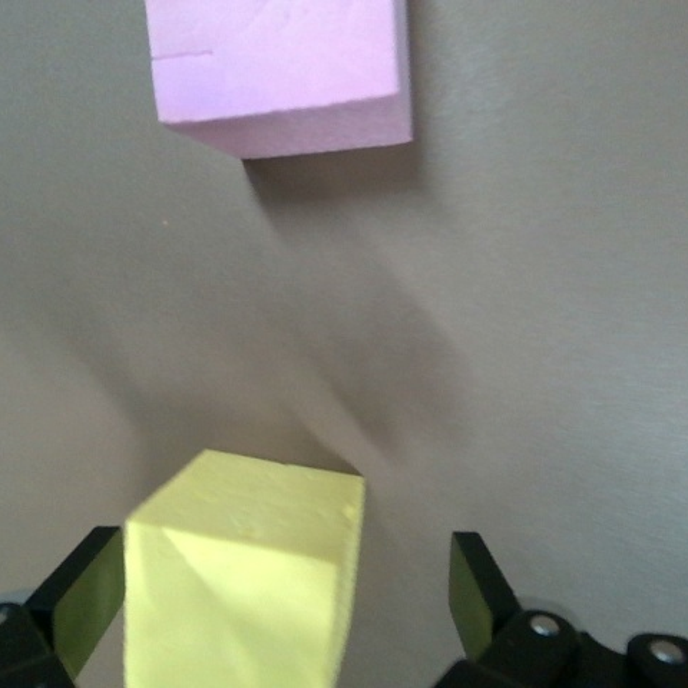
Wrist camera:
Operator: where's the pink block from the tool tip, lateral vertical and depth
Robot: 0.005 m left, 0.129 m up, 0.023 m back
